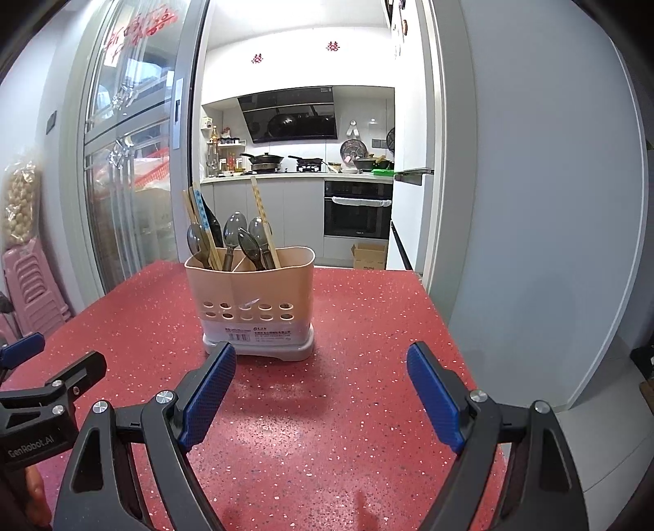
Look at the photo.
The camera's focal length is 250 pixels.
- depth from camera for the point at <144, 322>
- 0.38 meters.
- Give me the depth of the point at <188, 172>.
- 0.59 meters.
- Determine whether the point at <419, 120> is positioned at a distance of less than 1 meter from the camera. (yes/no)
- Yes.
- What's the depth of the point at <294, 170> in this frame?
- 2.15 meters.
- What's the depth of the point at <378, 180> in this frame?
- 1.78 meters.
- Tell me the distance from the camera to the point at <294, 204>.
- 2.02 meters.
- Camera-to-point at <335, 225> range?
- 2.02 meters.
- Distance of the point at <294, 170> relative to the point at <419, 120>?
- 1.75 meters.
